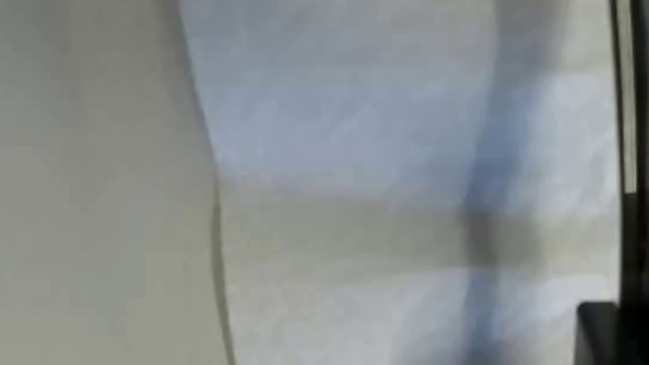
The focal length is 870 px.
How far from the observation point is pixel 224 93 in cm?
18.8

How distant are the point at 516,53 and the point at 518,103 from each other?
0.01 m

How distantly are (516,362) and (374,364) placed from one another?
34 millimetres

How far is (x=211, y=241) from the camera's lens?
20.1cm

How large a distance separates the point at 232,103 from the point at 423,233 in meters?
0.05

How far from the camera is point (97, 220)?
7.98 inches

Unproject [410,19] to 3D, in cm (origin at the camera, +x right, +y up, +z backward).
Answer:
(1.8, 3.2, -17.7)

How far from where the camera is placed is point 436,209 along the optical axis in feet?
0.63

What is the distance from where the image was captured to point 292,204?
0.20m

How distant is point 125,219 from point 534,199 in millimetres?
90

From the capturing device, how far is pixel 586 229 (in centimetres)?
18.9

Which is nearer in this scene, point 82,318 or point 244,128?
point 244,128

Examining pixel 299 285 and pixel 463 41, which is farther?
pixel 299 285

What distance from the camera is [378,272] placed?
0.20 m

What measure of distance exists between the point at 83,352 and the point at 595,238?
4.87 inches

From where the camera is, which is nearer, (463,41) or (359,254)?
(463,41)

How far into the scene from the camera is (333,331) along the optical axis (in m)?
0.21

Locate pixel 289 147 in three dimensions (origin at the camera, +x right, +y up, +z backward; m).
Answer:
(-0.007, 0.007, -0.190)

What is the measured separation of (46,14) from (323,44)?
0.05 metres

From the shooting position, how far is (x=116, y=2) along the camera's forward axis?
0.605ft

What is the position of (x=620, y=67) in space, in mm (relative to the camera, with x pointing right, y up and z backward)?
(49, 19, -140)
